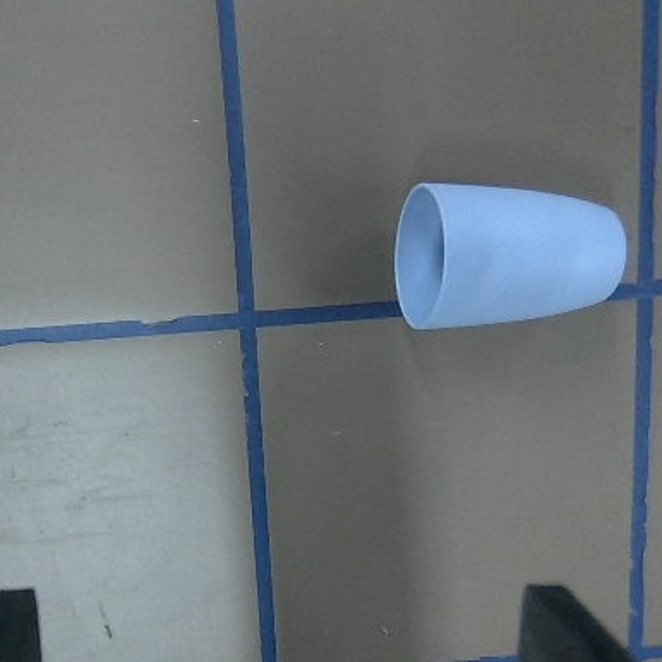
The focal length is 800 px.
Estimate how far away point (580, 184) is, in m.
0.469
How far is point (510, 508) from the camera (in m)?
0.504
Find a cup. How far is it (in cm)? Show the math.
Position in the image: (484, 254)
Edge pixels: (395, 256), (625, 256)
Size in the image = 625 - 395 = 230 px
True size: about 12.0 cm
Distance from the camera = focal length * true size / size in the image = 800 * 12.0 / 230 = 41.7 cm
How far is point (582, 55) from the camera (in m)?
0.456
